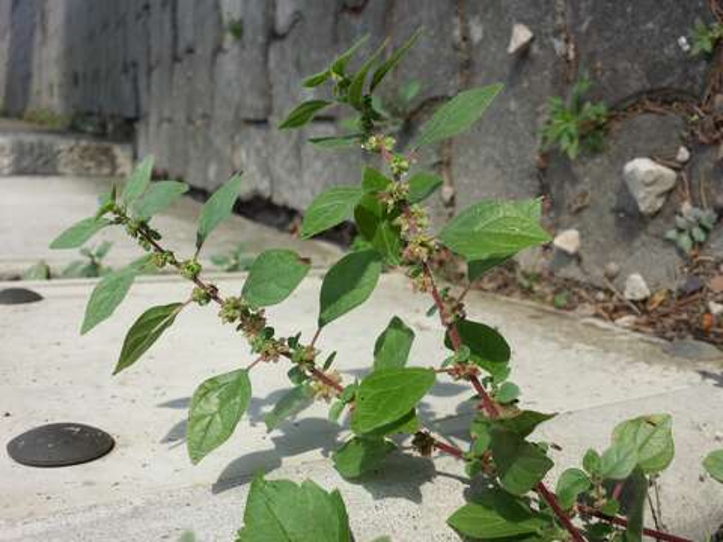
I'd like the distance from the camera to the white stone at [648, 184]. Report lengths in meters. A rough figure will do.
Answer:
0.56m
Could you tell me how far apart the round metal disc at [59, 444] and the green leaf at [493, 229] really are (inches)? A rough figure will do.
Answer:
7in
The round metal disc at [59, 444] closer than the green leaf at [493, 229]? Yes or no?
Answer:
no
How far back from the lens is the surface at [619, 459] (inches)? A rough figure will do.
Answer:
13in
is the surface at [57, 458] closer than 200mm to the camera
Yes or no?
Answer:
no
